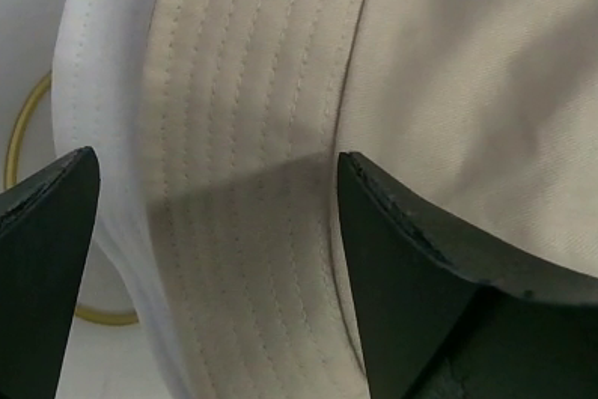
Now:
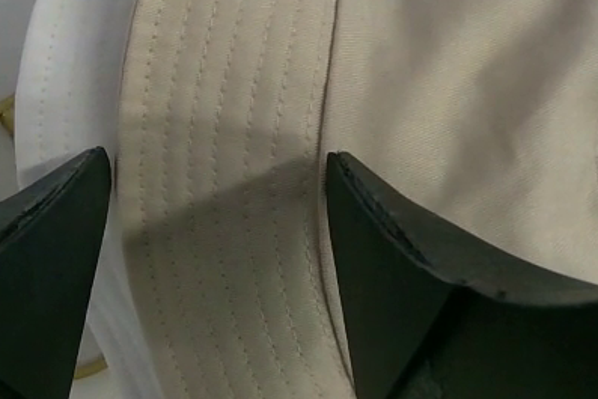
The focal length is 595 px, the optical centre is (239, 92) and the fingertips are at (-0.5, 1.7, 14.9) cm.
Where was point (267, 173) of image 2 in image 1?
[284, 146]
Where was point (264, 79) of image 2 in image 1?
[285, 53]
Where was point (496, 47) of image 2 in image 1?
[533, 32]
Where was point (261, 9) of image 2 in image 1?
out of view
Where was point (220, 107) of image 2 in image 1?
[240, 78]
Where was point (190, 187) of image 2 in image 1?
[209, 154]
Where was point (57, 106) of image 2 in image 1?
[91, 70]
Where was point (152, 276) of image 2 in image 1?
[174, 243]
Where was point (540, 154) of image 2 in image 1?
[565, 148]
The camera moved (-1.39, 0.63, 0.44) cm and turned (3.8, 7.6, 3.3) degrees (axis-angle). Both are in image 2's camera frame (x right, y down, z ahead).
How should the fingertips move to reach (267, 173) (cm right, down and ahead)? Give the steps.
Match in image 1: (284, 146)
Lens distortion: small
Without the rotation = (284, 146) rotated by (-3.8, -7.6, -3.3) degrees = (209, 186)
Shift in x = 209 - 267 = -58 px
Pixels from centre = 209 - 239 = -30 px
Depth = (focal length * move right - pixels from centre * move ahead) / shift = (595 * (-1.39) - (-30) * 0.44) / (-58) = (-827.05 - (-13.2)) / (-58) = -813.85 / (-58) = 14.0 cm
Right of the camera = (x - centre x) * depth / focal length = (267 - 239) * 14.0 / 595 = 0.7 cm
Down from the camera = (y - centre y) * depth / focal length = (173 - 92) * 14.0 / 595 = 1.9 cm
From the fingertips = (right, down, depth) - fingertips = (0.7, 1.9, 14.0) - (-0.5, 1.7, 14.9) = (1.2, 0.2, -0.9) cm
Is that point where the fingertips would close? yes
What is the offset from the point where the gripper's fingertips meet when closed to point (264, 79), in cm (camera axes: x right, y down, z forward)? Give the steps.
Match in image 1: (285, 53)
Lens distortion: small
Without the rotation = (285, 53) rotated by (-3.8, -7.6, -3.3) degrees = (205, 92)
Shift in x = 205 - 264 = -59 px
Pixels from centre = 205 - 239 = -34 px
Depth = (focal length * move right - pixels from centre * move ahead) / shift = (595 * (-1.39) - (-34) * 0.44) / (-59) = (-827.05 - (-14.96)) / (-59) = -812.09 / (-59) = 13.8 cm
Right of the camera = (x - centre x) * depth / focal length = (264 - 239) * 13.8 / 595 = 0.6 cm
Down from the camera = (y - centre y) * depth / focal length = (79 - 92) * 13.8 / 595 = -0.3 cm
From the fingertips = (right, down, depth) - fingertips = (0.6, -0.3, 13.8) - (-0.5, 1.7, 14.9) = (1.1, -2.0, -1.1) cm
Is that point where the fingertips would close? no
